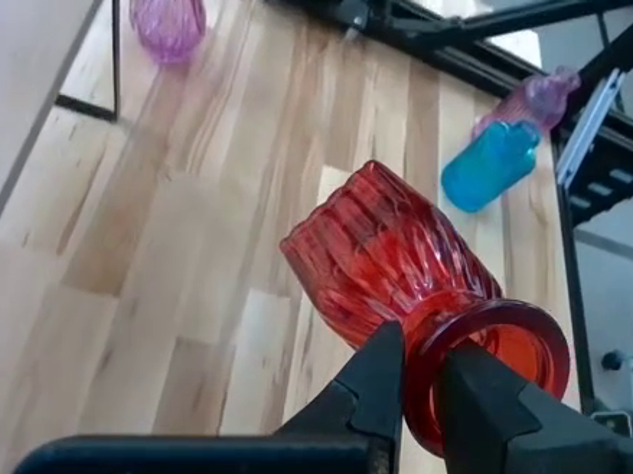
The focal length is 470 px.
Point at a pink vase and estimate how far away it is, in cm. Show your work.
Position in the image: (179, 33)
Opposite edges: (137, 31), (204, 31)
Size in the image = 204 - 137 = 67 px
Actual size ≈ 5.4 cm
Depth = focal length · actual size / size in the image = 470 · 5.4 / 67 = 37.9 cm
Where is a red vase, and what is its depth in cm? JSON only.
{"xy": [384, 264], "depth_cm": 12.7}
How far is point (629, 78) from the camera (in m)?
2.818
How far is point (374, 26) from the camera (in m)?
0.548
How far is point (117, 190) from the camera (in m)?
0.361
